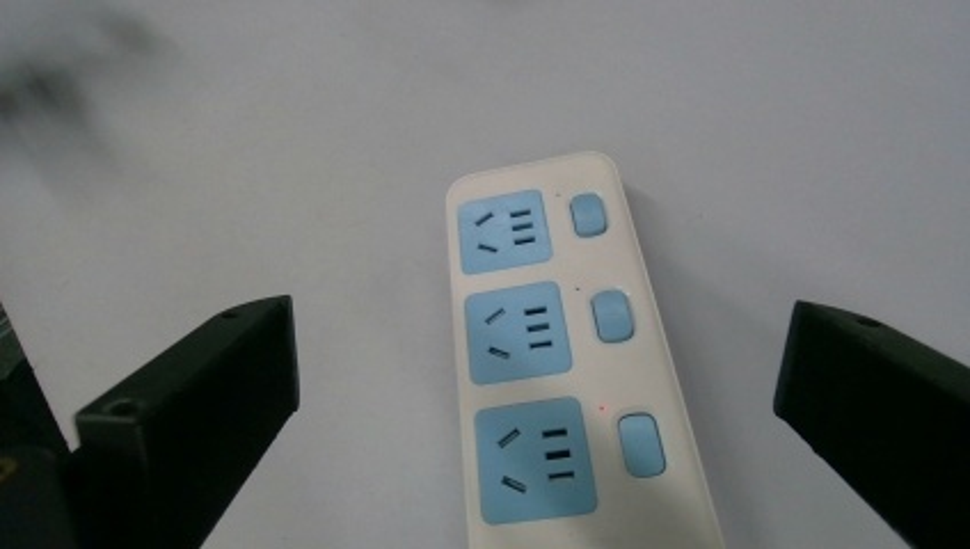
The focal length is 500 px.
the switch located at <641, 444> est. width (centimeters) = 1
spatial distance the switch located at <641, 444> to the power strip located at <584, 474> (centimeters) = 2
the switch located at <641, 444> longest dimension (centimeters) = 2
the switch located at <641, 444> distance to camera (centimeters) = 15
